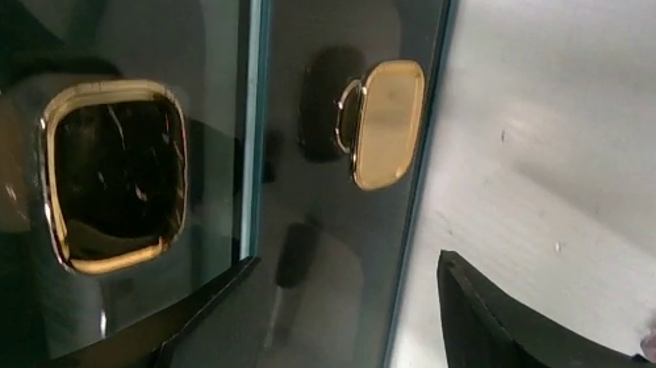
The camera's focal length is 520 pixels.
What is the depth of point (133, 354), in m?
0.08
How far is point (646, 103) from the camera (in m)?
0.14
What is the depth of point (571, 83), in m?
0.16
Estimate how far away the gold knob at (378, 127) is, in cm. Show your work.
Actual span ≈ 4.2 cm
Endpoints: (372, 189), (385, 62)
Span in pixels = √((385 − 372)² + (189 − 62)²) = 128 px
Depth = focal length × actual span / span in pixels = 520 × 4.2 / 128 = 17.1 cm
